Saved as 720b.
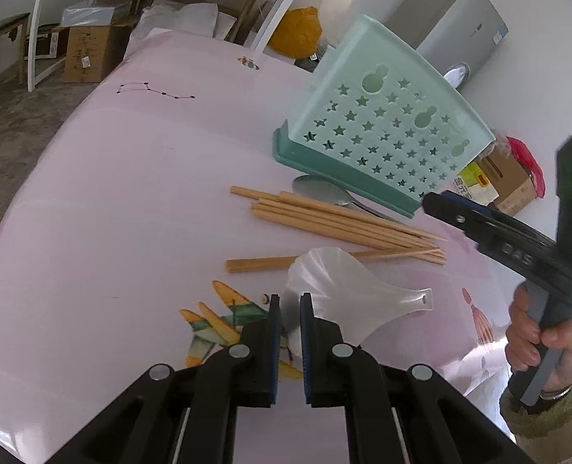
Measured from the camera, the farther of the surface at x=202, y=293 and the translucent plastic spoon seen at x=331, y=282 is the translucent plastic spoon seen at x=331, y=282.
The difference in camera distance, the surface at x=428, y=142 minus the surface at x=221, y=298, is 8.4 cm.
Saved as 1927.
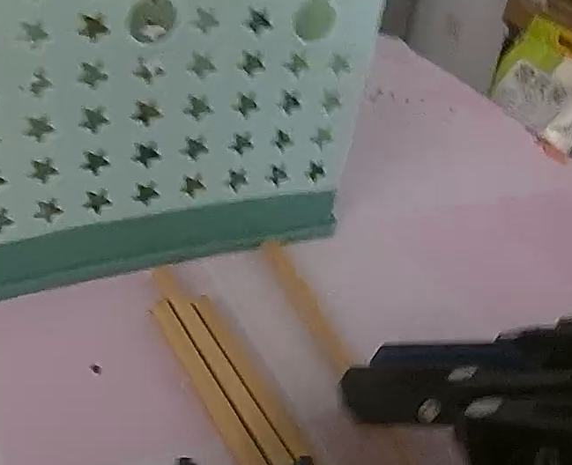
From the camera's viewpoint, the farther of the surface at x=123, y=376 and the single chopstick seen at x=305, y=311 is the single chopstick seen at x=305, y=311.
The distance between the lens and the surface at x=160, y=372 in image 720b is 6.4 cm.
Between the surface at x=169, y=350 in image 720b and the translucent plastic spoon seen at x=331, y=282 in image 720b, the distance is 9.5 cm.
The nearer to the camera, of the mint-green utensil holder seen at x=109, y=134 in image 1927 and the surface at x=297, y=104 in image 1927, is the mint-green utensil holder seen at x=109, y=134 in image 1927.
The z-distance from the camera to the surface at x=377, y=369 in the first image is 6.6 cm.
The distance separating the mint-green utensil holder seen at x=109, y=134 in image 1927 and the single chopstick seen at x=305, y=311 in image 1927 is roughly 9.9 cm.
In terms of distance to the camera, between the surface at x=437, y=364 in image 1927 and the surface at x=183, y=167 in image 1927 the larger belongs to the surface at x=183, y=167 in image 1927.
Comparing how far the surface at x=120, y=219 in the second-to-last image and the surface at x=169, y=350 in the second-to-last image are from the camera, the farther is the surface at x=120, y=219 in the second-to-last image.
